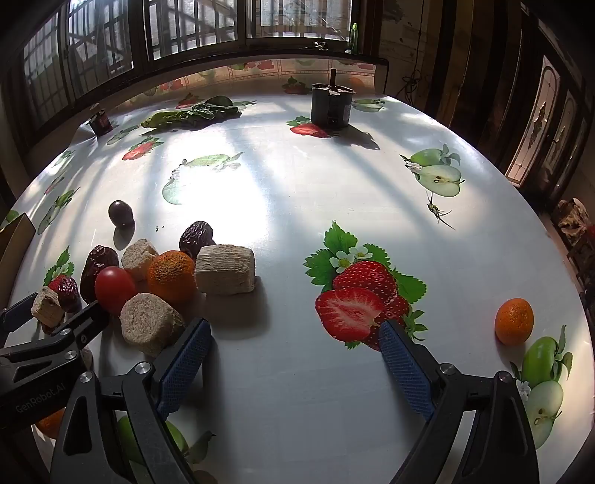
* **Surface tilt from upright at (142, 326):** 89°
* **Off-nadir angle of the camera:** 41°
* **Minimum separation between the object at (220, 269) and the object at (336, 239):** 5.2cm
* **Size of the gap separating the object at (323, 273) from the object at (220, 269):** 3.2cm
